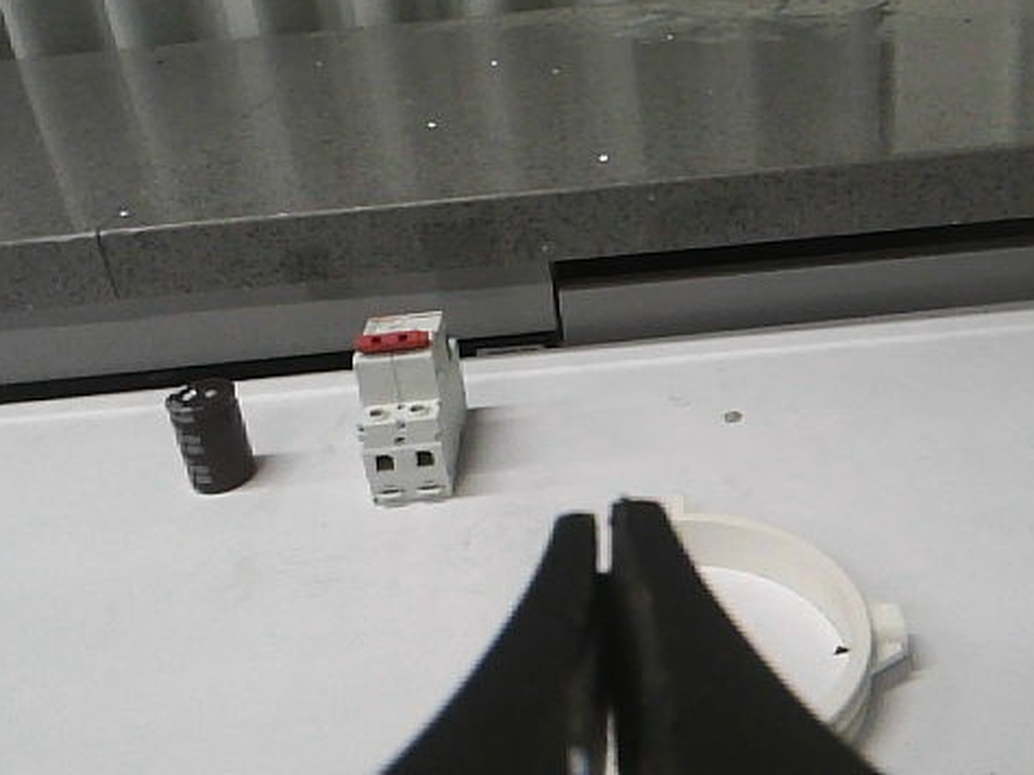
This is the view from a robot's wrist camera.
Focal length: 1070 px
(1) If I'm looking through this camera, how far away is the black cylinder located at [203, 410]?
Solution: 48.5cm
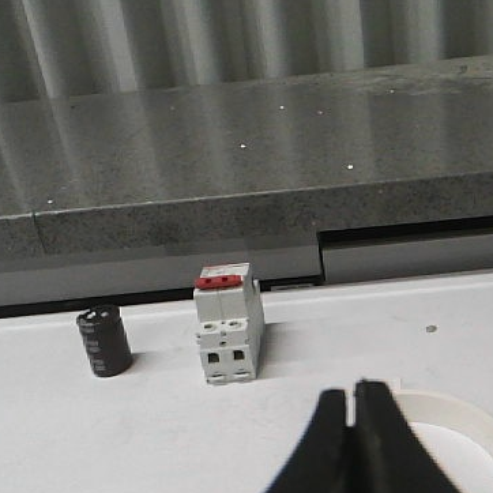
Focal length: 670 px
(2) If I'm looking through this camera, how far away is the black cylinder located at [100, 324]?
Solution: 48.4cm
